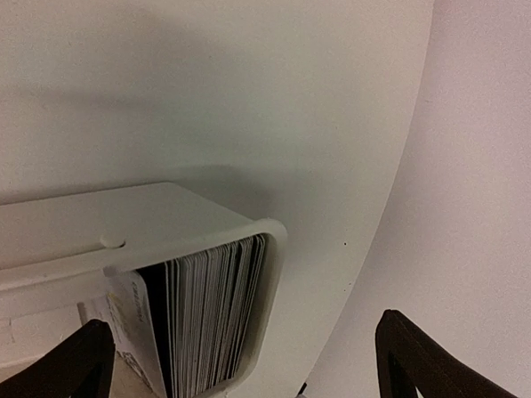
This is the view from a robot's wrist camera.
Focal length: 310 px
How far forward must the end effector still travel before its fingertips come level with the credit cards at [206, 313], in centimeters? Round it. 1 centimeter
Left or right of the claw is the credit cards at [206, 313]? left
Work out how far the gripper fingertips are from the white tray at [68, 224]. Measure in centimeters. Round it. 7 centimeters
